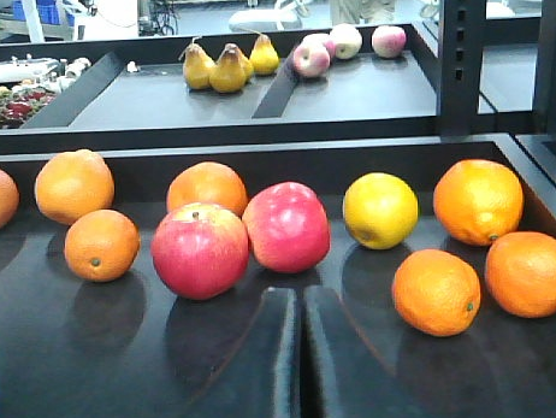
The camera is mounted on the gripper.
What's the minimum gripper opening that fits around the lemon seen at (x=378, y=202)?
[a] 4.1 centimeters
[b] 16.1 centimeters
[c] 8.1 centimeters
c
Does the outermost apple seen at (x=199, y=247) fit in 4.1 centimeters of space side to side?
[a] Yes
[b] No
b
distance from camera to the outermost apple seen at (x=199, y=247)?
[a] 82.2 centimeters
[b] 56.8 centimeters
b
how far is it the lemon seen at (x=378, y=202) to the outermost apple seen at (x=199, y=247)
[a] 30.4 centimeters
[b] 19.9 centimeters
b
